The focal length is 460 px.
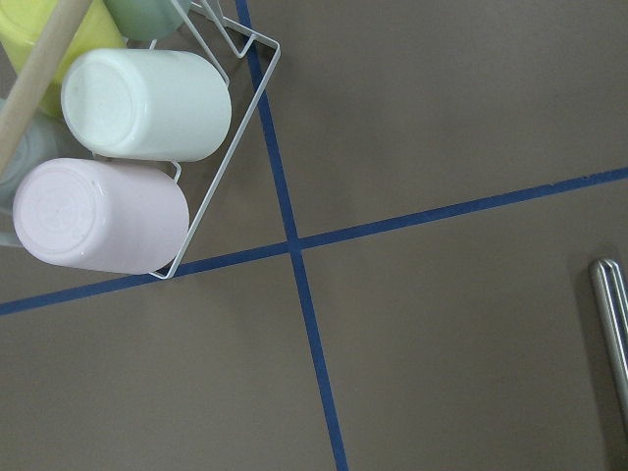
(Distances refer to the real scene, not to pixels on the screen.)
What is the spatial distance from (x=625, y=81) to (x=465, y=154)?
6.34 inches

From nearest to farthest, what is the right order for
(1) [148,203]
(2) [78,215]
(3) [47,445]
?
(2) [78,215] < (1) [148,203] < (3) [47,445]

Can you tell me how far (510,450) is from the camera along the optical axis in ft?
1.29

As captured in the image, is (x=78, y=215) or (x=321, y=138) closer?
(x=78, y=215)

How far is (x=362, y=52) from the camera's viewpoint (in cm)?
40.9

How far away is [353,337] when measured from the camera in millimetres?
398

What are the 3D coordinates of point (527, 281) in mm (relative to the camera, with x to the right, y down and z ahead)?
(187, 38, 401)

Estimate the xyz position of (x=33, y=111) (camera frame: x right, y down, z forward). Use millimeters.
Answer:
(-147, -66, 238)

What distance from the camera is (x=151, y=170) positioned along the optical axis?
300 millimetres

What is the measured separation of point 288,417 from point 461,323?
171mm

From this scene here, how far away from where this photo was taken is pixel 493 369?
397 millimetres

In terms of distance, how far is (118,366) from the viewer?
0.40m

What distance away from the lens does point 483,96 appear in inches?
16.05

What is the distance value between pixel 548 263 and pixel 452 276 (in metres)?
0.09

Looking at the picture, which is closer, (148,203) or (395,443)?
(148,203)

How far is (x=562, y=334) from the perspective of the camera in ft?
1.31

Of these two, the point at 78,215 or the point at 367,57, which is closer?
the point at 78,215

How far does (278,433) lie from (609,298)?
0.30m

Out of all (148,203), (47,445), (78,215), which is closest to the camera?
(78,215)

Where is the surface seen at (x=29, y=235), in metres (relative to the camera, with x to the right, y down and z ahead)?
(-0.151, -0.001, 0.241)

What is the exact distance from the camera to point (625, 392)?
38.7 centimetres

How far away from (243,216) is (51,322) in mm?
191

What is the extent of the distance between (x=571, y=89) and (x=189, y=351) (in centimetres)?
41.1
